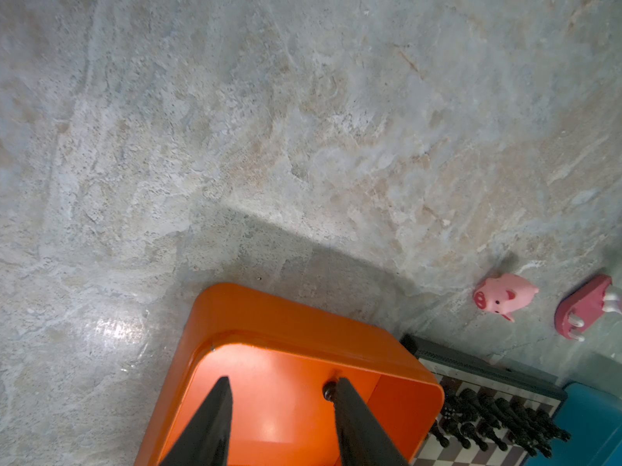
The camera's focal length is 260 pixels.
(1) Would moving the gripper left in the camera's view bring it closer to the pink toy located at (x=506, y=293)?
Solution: no
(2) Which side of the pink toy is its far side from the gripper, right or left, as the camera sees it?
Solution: right
